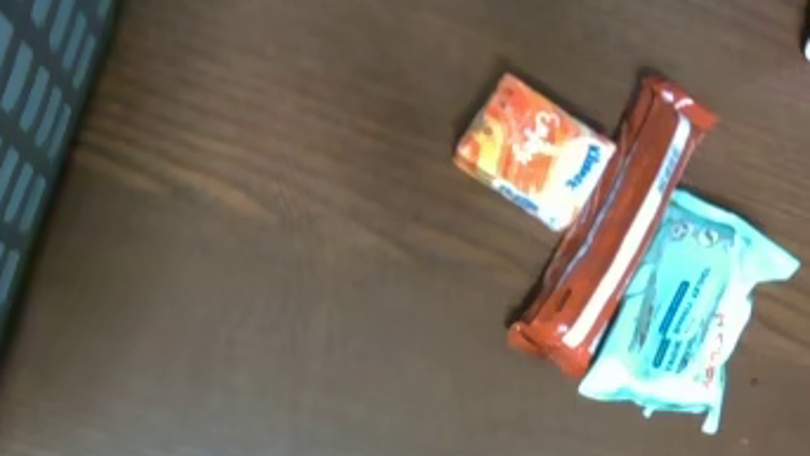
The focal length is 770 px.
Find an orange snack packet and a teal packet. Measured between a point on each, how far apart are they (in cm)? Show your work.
Orange snack packet: at (560, 327), depth: about 41.4 cm
Teal packet: at (688, 301), depth: about 41.3 cm
Offset across the image: about 7.0 cm
Depth offset = 41.4 - 41.3 = 0.1 cm
Straight-line distance = sqrt(offset across the image^2 + depth offset^2) = sqrt(7.0^2 + 0.1^2) = 7.0 cm
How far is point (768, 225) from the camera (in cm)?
46.3
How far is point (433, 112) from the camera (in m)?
0.440
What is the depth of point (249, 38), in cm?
42.8
